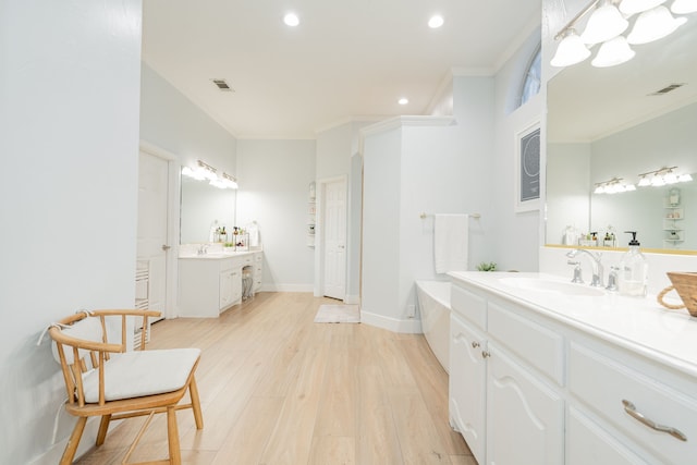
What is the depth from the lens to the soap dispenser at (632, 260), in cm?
116.6
